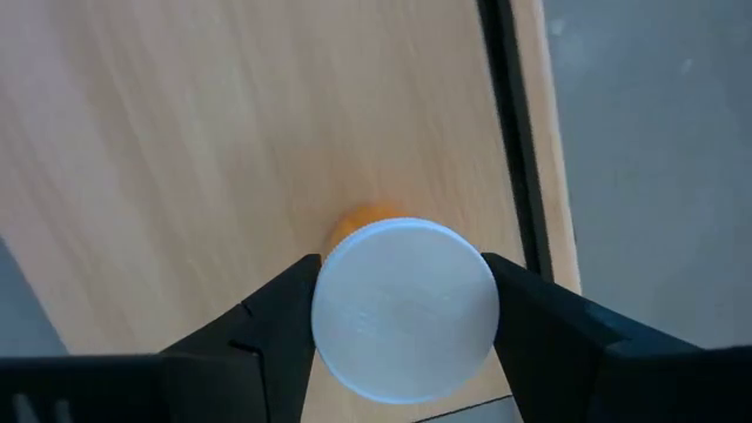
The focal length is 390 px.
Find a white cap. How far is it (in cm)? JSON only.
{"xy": [405, 306], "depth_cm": 8.7}
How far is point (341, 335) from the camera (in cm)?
8.8
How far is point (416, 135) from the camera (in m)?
0.145
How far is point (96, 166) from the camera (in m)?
0.141
